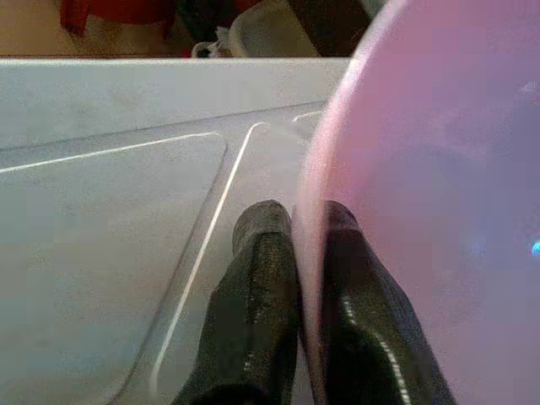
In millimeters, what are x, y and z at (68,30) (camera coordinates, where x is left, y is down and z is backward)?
(526, -436, -876)

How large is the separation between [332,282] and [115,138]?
0.073 metres

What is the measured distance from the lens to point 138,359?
8.2cm

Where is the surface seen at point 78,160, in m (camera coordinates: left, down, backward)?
(0.051, -0.010, -0.090)

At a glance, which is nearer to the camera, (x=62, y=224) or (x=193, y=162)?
(x=62, y=224)

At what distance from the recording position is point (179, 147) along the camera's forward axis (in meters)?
0.107

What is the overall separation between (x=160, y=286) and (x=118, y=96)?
0.052m

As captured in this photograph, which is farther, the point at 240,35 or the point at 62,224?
the point at 240,35

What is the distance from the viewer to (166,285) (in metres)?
0.088

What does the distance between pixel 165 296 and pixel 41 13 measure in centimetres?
108.5

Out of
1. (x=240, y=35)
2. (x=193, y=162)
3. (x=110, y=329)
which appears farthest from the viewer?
(x=240, y=35)

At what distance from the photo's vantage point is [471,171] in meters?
0.125

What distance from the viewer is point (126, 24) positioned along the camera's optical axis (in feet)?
2.904

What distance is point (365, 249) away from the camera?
2.69 inches

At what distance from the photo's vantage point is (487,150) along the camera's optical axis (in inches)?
4.81

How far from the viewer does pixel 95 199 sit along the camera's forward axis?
0.287ft

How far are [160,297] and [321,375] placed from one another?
1.78 inches

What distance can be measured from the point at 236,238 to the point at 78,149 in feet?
0.165

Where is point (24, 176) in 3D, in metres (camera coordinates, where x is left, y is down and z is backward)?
(0.060, -0.005, -0.082)

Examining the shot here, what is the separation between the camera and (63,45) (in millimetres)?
864

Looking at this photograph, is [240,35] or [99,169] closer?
[99,169]

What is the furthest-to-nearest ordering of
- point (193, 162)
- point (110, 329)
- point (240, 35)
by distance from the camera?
point (240, 35) → point (193, 162) → point (110, 329)

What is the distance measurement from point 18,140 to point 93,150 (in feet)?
0.060
